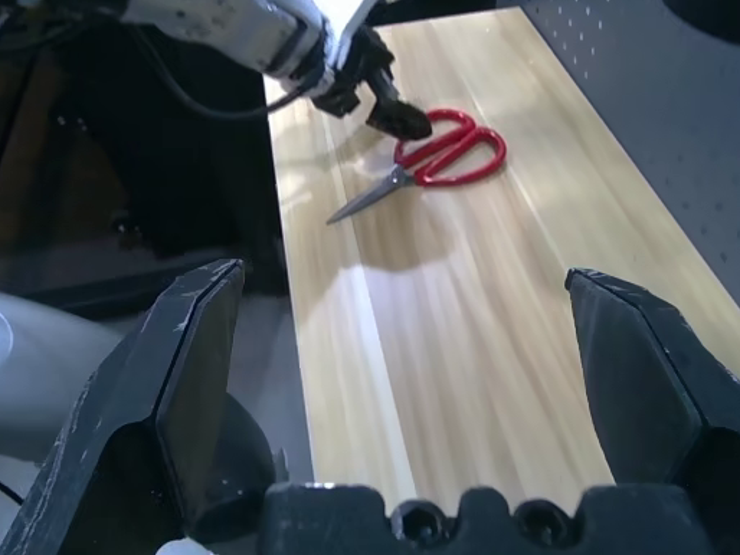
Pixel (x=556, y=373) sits 0.358 metres from the camera.
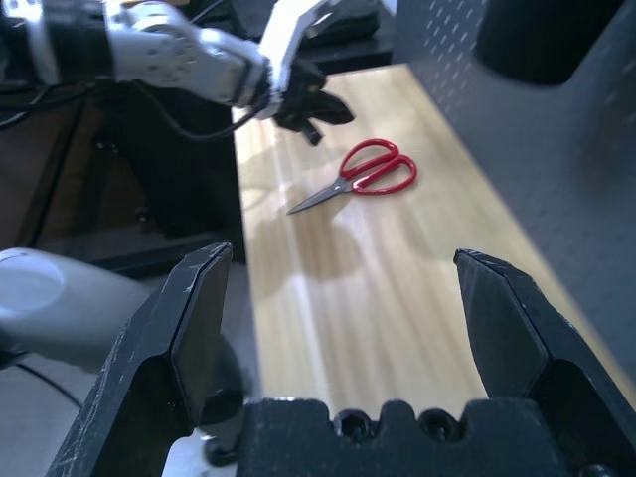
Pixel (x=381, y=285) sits 0.386 metres from the camera.
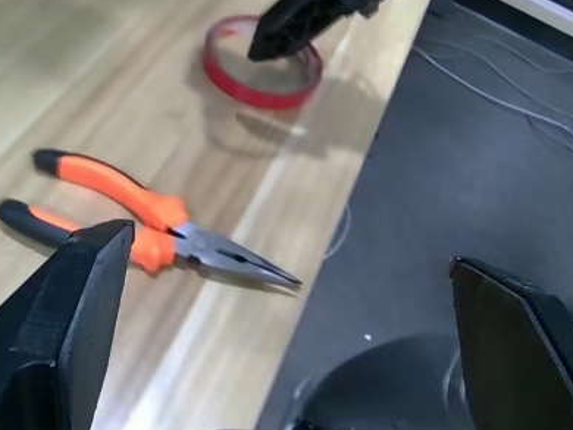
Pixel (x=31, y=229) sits 0.291 metres from the camera.
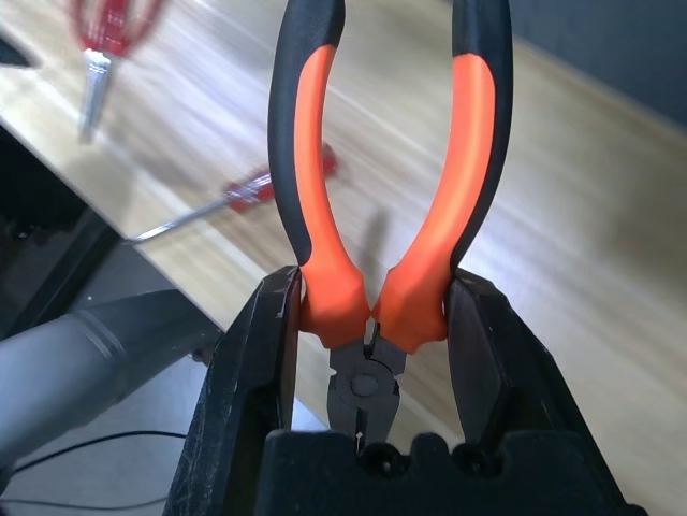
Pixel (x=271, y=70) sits 0.348 metres from the camera.
